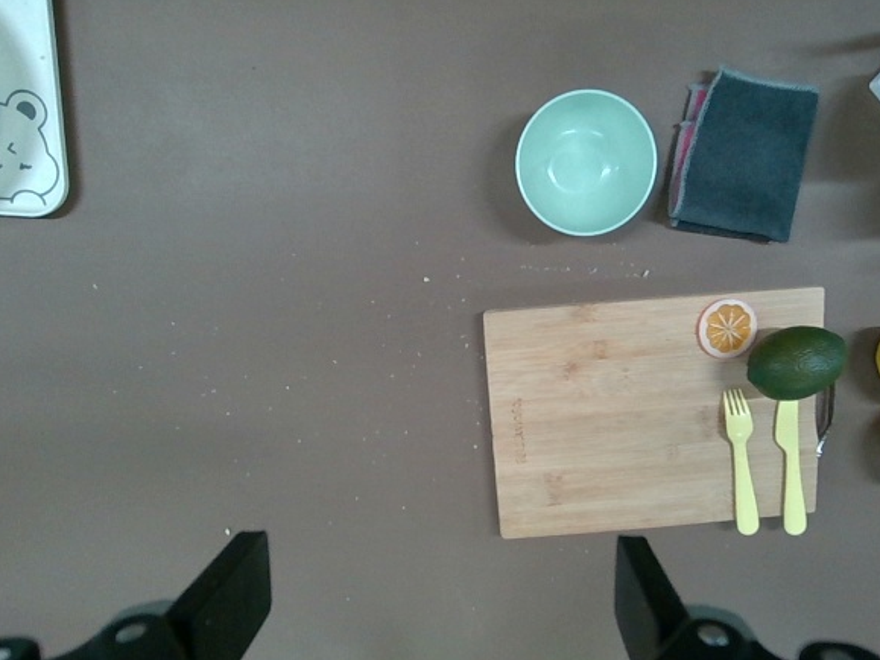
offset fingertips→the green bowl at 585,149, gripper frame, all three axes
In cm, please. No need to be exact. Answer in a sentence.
Using the gripper's own axes, the move from the fingertips to the green bowl at 585,149 is 10 cm to the right, 18 cm up and 39 cm forward.

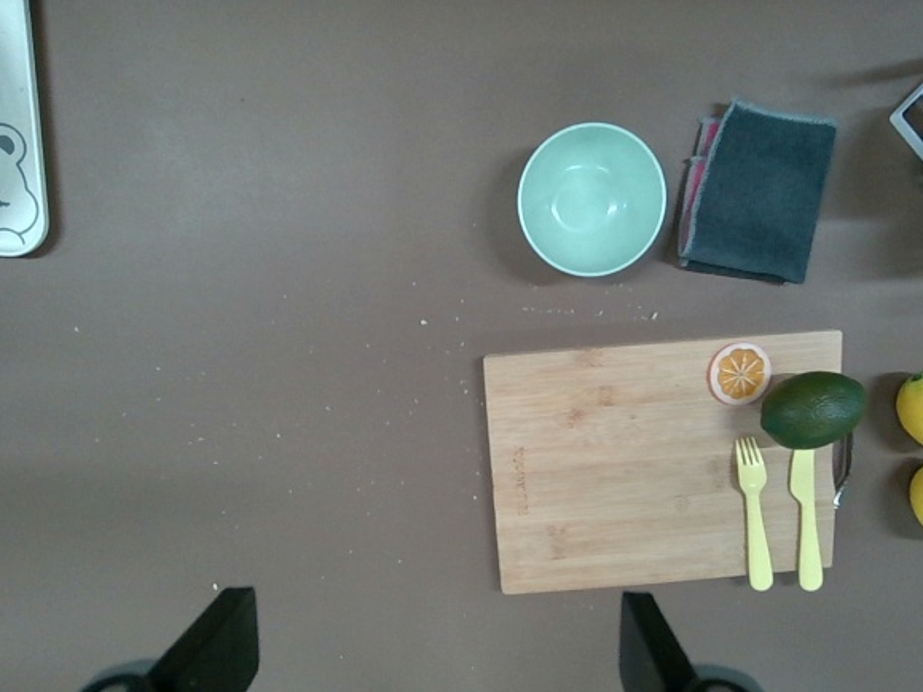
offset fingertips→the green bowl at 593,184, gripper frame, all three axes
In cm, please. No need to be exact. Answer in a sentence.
Using the gripper's own axes, the move from the fingertips to the green bowl at 593,184 is 11 cm to the right, 19 cm up and 39 cm forward.

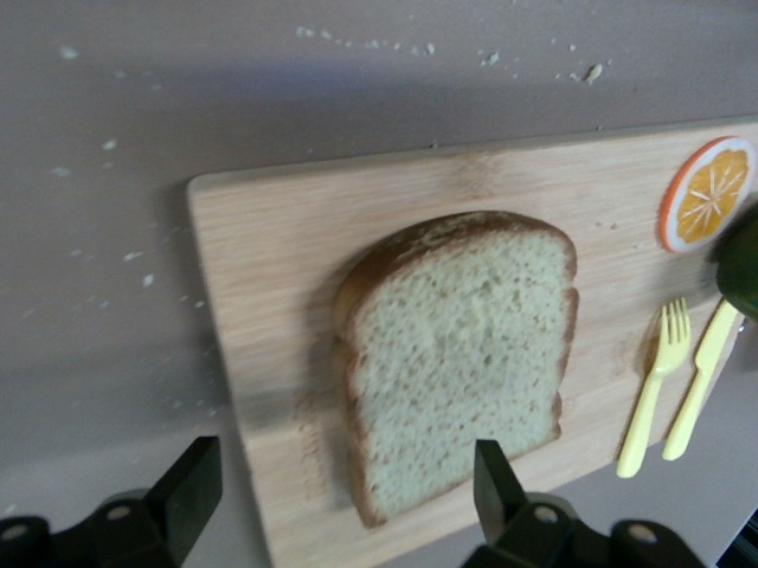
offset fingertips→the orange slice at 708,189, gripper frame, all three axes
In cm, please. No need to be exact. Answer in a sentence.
Using the gripper's own axes, the move from the fingertips to the orange slice at 708,189 is 17 cm to the right, 10 cm up and 6 cm forward.

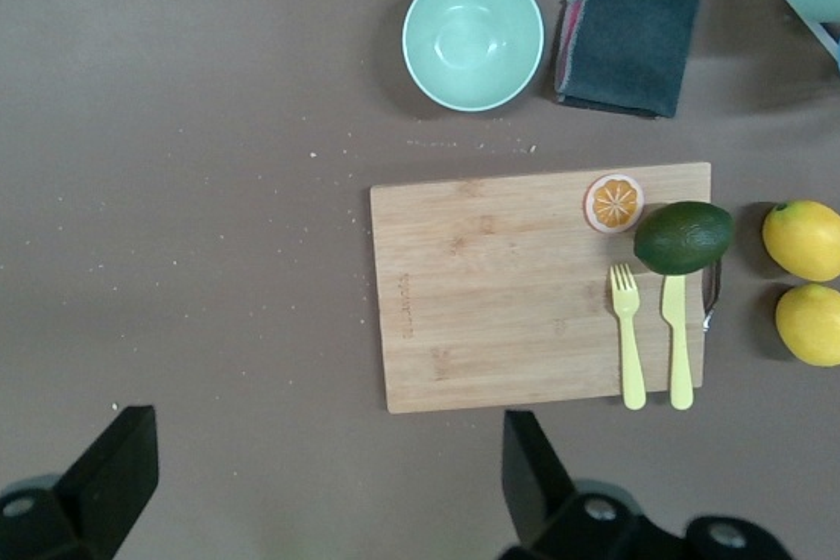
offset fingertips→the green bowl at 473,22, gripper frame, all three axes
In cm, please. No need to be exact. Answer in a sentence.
Using the gripper's own axes, the move from the fingertips to the green bowl at 473,22 is 10 cm to the right, 19 cm up and 39 cm forward.

